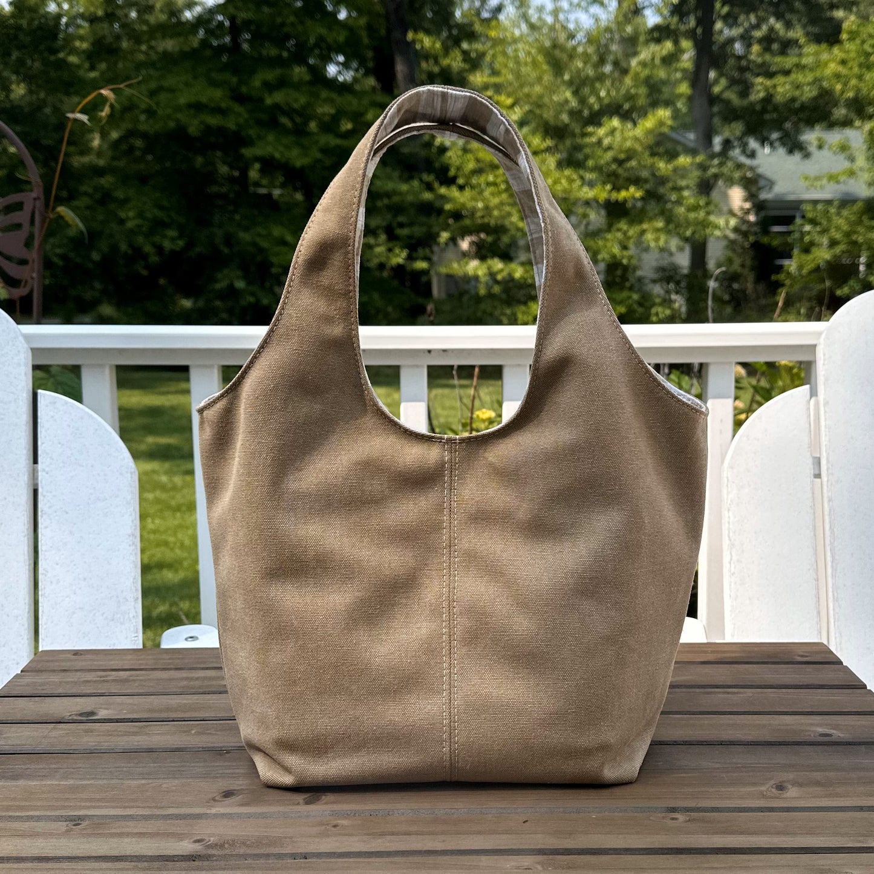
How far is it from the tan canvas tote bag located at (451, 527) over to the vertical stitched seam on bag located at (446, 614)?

The tan canvas tote bag located at (451, 527) and the vertical stitched seam on bag located at (446, 614) sit about 6.6 centimeters from each other.

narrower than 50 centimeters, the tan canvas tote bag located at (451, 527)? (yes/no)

yes

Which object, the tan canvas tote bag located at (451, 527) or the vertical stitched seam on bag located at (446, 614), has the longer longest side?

Setting the tan canvas tote bag located at (451, 527) against the vertical stitched seam on bag located at (446, 614), the bigger one is the tan canvas tote bag.

